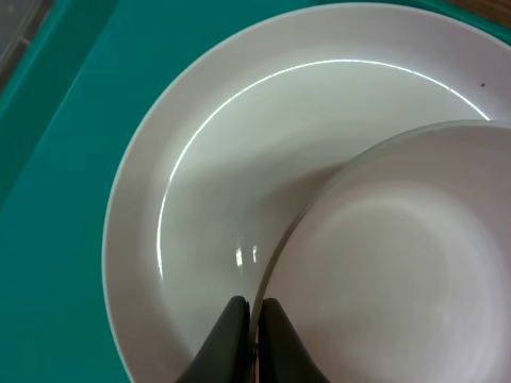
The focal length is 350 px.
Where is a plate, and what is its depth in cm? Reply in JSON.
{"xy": [339, 75], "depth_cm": 14.8}
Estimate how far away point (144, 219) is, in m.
0.142
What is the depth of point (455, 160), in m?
0.118
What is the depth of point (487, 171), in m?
0.118
